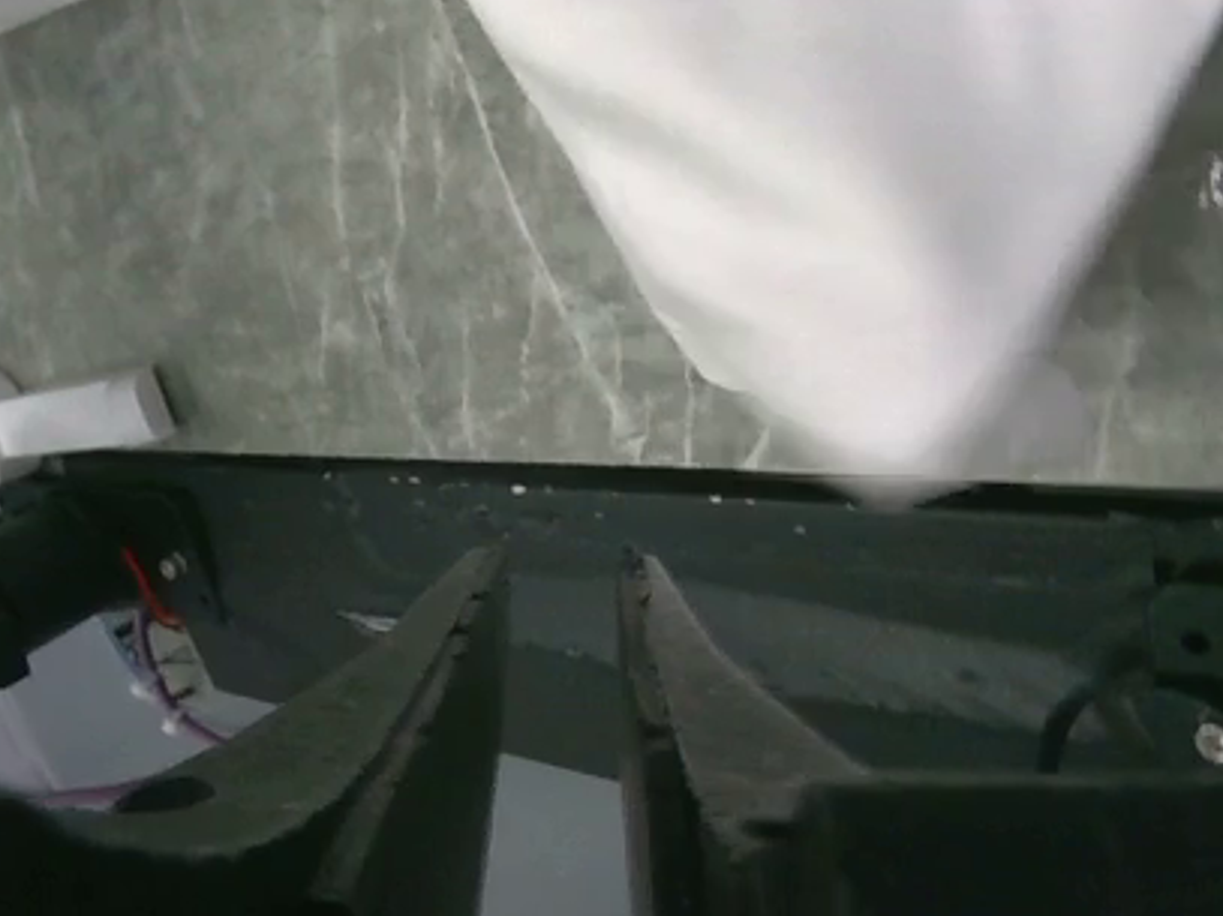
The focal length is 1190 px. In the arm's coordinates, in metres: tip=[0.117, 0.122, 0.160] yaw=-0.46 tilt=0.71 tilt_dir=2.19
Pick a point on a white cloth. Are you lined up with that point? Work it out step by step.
White cloth: pixel (854, 1)
Spot straight below the gripper: (1016, 209)
Gap right in the image: about -0.043 m
Gap up in the image: about 0.038 m
Image right, in the arm's axes = (cos(yaw), sin(yaw)) = (cos(-0.46), sin(-0.46)) = (0.896, -0.444)
Image up, in the arm's axes = (-sin(yaw), cos(yaw)) = (0.444, 0.896)
Move = gap right * image right + gap up * image up = -0.043 * (0.896, -0.444) + 0.038 * (0.444, 0.896) = (-0.022, 0.053) m
Goal = tip + move = (0.117, 0.122) + (-0.022, 0.053) = (0.095, 0.175) m
Distance to move = sqrt((-0.022)^2 + 0.053^2) = 0.057 m
Lined up (within 0.02 m)? 0.057 >= 0.02, so no
